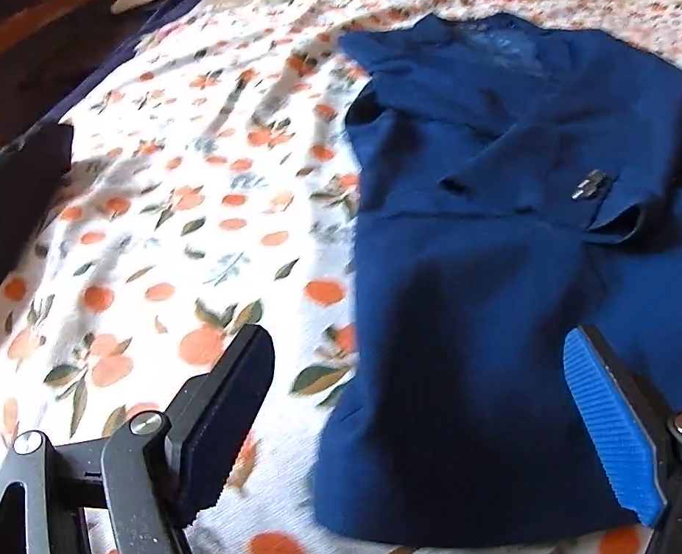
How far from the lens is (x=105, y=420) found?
0.566 ft

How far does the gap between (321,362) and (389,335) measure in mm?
35

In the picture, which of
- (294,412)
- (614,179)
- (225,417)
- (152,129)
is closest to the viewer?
(225,417)

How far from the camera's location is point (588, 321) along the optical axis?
173mm

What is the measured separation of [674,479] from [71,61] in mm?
1450

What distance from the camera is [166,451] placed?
75 millimetres

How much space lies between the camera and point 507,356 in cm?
16.1

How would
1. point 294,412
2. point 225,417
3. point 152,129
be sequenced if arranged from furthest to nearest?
point 152,129 → point 294,412 → point 225,417

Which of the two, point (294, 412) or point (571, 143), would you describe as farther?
point (571, 143)

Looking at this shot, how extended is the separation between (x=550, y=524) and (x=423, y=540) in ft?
0.14

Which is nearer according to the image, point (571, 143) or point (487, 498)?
point (487, 498)

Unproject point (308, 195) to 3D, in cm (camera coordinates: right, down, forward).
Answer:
(-2.2, -5.3, 29.8)

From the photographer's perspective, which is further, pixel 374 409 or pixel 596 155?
pixel 596 155

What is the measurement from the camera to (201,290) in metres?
0.23

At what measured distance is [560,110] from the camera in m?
0.32

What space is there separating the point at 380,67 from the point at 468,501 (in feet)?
1.27

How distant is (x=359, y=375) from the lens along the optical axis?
0.16 metres

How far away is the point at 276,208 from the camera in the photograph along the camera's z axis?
29.0 cm

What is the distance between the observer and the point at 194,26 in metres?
0.71

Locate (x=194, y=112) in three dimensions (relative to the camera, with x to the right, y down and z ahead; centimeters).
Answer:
(-15.5, -16.0, 42.5)

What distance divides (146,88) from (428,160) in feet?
1.32

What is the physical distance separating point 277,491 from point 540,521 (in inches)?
3.50

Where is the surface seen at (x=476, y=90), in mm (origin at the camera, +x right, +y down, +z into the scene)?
(115, -160, 355)
